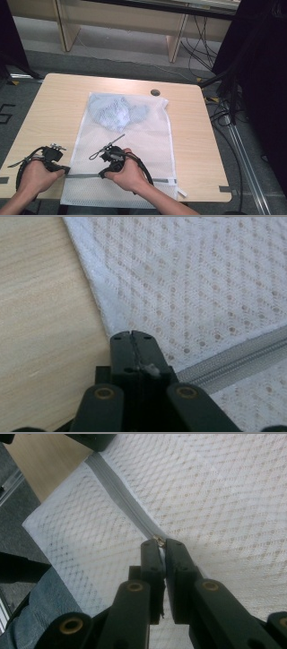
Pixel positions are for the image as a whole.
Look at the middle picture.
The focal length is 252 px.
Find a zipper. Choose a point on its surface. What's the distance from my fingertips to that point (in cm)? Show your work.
Where the fingertips would meet: at (131, 351), depth ≈ 11.4 cm
Zipper: at (264, 349), depth ≈ 13.1 cm
Ahead = object depth - fingertip depth = 13.1 - 11.4 = 1.7 cm
Right of the fingertips ≈ 7.2 cm
Down from the fingertips ≈ 0.0 cm
Total distance = √(ahead² + right² + down²) = √(1.7² + 7.2² + 0.0²) = 7.4 cm
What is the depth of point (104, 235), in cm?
11.9
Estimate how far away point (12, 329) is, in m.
0.11
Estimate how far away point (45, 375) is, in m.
0.11
